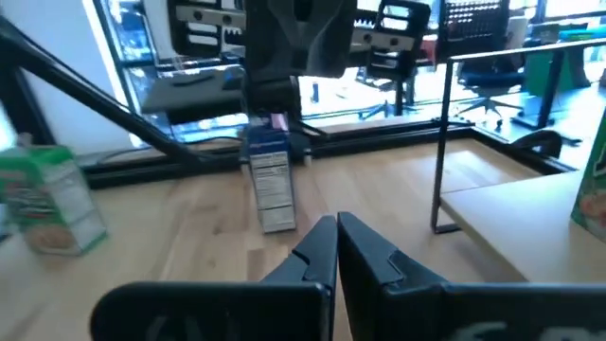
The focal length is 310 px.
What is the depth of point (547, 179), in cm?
32.4
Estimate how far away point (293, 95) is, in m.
0.498
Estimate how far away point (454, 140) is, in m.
0.564
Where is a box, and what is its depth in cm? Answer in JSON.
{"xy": [44, 194], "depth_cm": 31.4}
